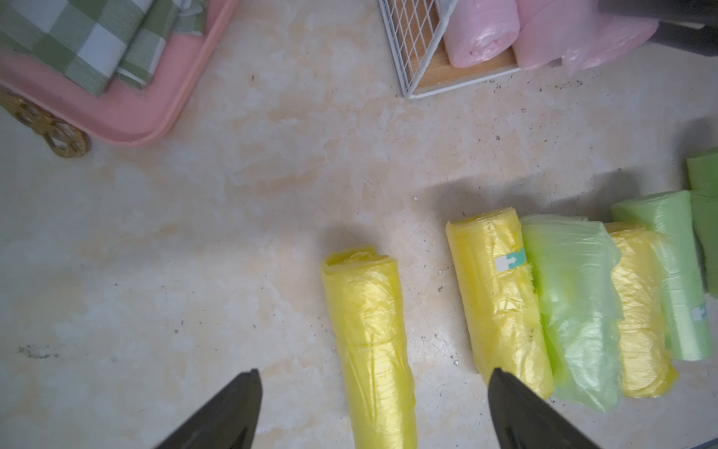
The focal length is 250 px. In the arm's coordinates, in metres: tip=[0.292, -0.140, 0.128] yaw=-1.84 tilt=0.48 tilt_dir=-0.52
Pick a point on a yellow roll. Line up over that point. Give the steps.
Yellow roll: pixel (360, 275)
Spot straight below the gripper: (354, 319)
Gap right in the image: about 0.004 m
Gap up in the image: about 0.027 m
Image right, in the arm's axes = (cos(yaw), sin(yaw)) = (cos(-1.84), sin(-1.84)) = (-0.266, -0.964)
Image up, in the arm's axes = (-sin(yaw), cos(yaw)) = (0.964, -0.266)
Move = gap right * image right + gap up * image up = 0.004 * (-0.266, -0.964) + 0.027 * (0.964, -0.266) = (0.025, -0.011) m
New position = tip + move = (0.292, -0.140) + (0.025, -0.011) = (0.317, -0.151) m
Length of the move = sqrt(0.025^2 + (-0.011)^2) = 0.027 m
Lined up already (within 0.02 m)? 0.027 >= 0.02, so no
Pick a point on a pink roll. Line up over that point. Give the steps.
Pink roll: pixel (482, 30)
Spot straight below the gripper: (354, 319)
Gap right in the image: about 0.081 m
Gap up in the image: about 0.174 m
Image right, in the arm's axes = (cos(yaw), sin(yaw)) = (cos(-1.84), sin(-1.84)) = (-0.266, -0.964)
Image up, in the arm's axes = (-sin(yaw), cos(yaw)) = (0.964, -0.266)
Move = gap right * image right + gap up * image up = 0.081 * (-0.266, -0.964) + 0.174 * (0.964, -0.266) = (0.146, -0.124) m
New position = tip + move = (0.292, -0.140) + (0.146, -0.124) = (0.438, -0.264) m
Length of the move = sqrt(0.146^2 + (-0.124)^2) = 0.192 m
Lined up already (within 0.02 m)? 0.192 >= 0.02, so no
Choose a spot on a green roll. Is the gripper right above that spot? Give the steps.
Green roll: pixel (572, 251)
Spot straight below the gripper: (354, 319)
Gap right in the image: about 0.144 m
Gap up in the image: about 0.041 m
Image right, in the arm's axes = (cos(yaw), sin(yaw)) = (cos(-1.84), sin(-1.84)) = (-0.266, -0.964)
Image up, in the arm's axes = (-sin(yaw), cos(yaw)) = (0.964, -0.266)
Move = gap right * image right + gap up * image up = 0.144 * (-0.266, -0.964) + 0.041 * (0.964, -0.266) = (0.001, -0.150) m
New position = tip + move = (0.292, -0.140) + (0.001, -0.150) = (0.293, -0.290) m
Length of the move = sqrt(0.001^2 + (-0.150)^2) = 0.150 m
Lined up (within 0.02 m)? 0.150 >= 0.02, so no
